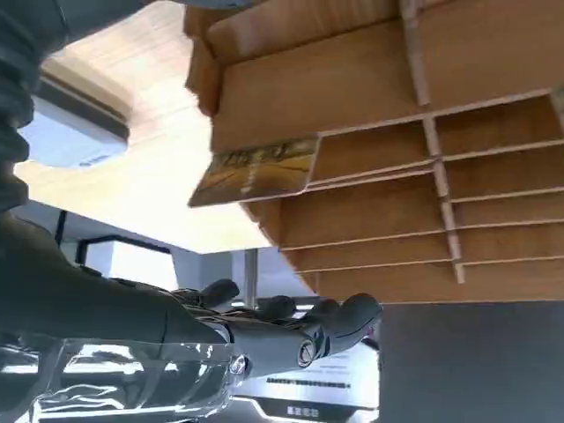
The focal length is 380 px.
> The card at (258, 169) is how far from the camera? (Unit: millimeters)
155
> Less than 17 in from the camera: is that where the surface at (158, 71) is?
yes
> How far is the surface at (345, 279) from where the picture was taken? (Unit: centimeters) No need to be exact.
25
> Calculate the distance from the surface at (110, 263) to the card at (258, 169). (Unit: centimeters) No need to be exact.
353
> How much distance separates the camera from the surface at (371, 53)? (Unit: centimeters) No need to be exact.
15
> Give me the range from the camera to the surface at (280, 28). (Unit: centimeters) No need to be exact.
17
